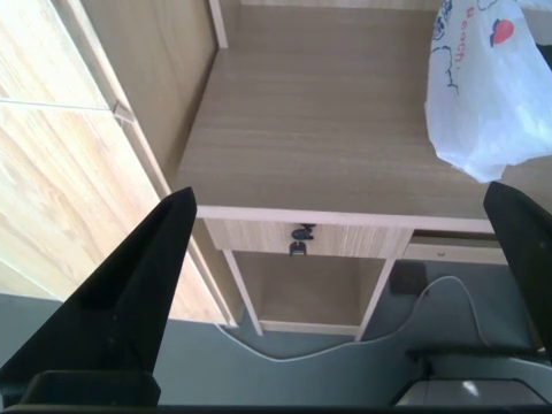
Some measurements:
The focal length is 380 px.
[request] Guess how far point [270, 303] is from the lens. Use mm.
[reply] 999 mm
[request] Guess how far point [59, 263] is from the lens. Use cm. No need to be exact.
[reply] 81 cm
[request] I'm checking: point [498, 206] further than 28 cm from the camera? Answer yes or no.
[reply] no
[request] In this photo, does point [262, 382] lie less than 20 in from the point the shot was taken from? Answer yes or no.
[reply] no
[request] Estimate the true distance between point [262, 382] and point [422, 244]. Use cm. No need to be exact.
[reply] 67 cm
